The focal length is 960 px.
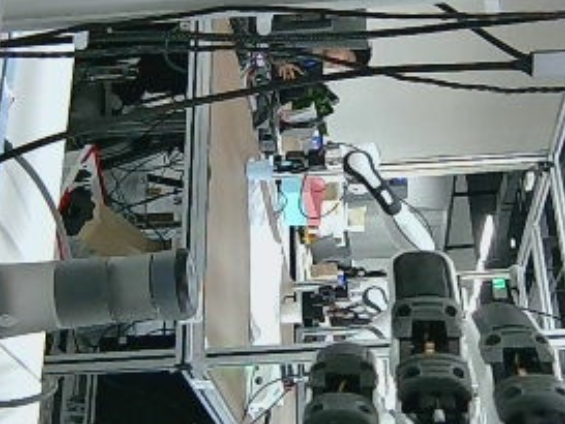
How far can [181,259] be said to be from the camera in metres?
1.00

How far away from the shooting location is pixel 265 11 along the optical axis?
54.4 cm

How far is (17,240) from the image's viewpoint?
1105mm

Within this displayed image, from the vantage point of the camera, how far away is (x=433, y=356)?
0.626ft

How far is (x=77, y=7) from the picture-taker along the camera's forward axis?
1.788 ft

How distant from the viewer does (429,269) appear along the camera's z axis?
0.21m

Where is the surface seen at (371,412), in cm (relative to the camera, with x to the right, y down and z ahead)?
(1.5, 3.4, 16.2)

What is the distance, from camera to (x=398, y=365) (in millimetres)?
201

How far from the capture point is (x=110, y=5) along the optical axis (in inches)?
21.36

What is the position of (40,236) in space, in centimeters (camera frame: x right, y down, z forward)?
(-29.1, 3.0, 117.9)

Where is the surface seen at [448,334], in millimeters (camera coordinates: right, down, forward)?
(34, 25, 196)

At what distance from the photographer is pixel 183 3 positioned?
0.54m
